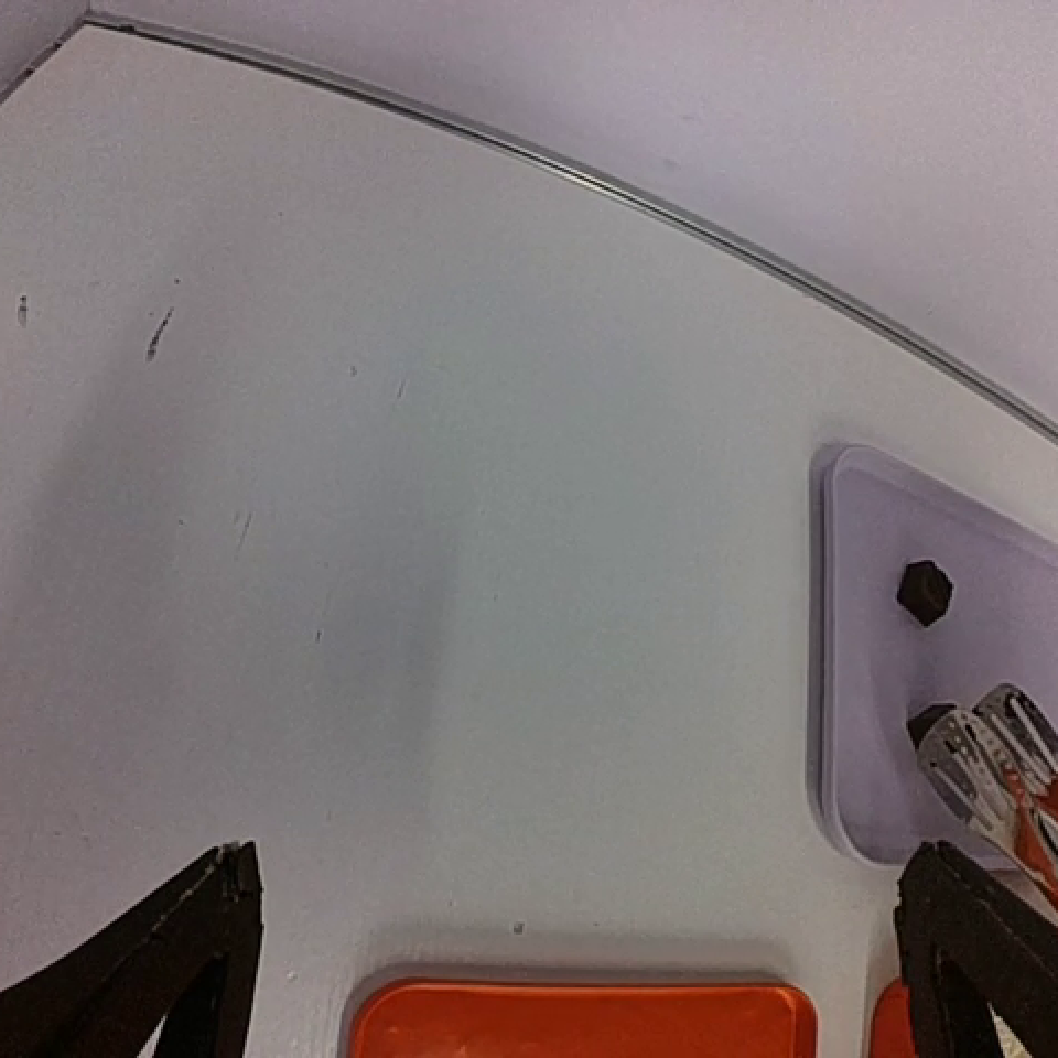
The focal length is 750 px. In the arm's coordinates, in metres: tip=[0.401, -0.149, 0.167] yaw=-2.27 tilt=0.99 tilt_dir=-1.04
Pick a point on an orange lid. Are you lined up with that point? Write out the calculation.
Orange lid: pixel (413, 1019)
Spot straight below the gripper: (360, 874)
Gap right in the picture: about 0.019 m
Gap up in the picture: about -0.048 m
Picture right, in the arm's axes = (cos(yaw), sin(yaw)) = (cos(-2.27), sin(-2.27)) = (-0.644, -0.765)
Picture up, in the arm's axes = (-sin(yaw), cos(yaw)) = (0.765, -0.644)
Move = gap right * picture right + gap up * picture up = 0.019 * (-0.644, -0.765) + (-0.048) * (0.765, -0.644) = (-0.049, 0.016) m
New position = tip + move = (0.401, -0.149) + (-0.049, 0.016) = (0.352, -0.133) m
Length of the move = sqrt((-0.049)^2 + 0.016^2) = 0.052 m
Lined up (within 0.02 m)? 0.052 >= 0.02, so no
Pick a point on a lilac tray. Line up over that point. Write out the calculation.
Lilac tray: pixel (1030, 622)
Spot straight below the gripper: (360, 874)
Gap right in the picture: about 0.393 m
Gap up in the picture: about 0.136 m
Picture right, in the arm's axes = (cos(yaw), sin(yaw)) = (cos(-2.27), sin(-2.27)) = (-0.644, -0.765)
Picture up, in the arm's axes = (-sin(yaw), cos(yaw)) = (0.765, -0.644)
Move = gap right * picture right + gap up * picture up = 0.393 * (-0.644, -0.765) + 0.136 * (0.765, -0.644) = (-0.149, -0.388) m
New position = tip + move = (0.401, -0.149) + (-0.149, -0.388) = (0.252, -0.537) m
Length of the move = sqrt((-0.149)^2 + (-0.388)^2) = 0.416 m
Lined up already (within 0.02 m)? 0.416 >= 0.02, so no
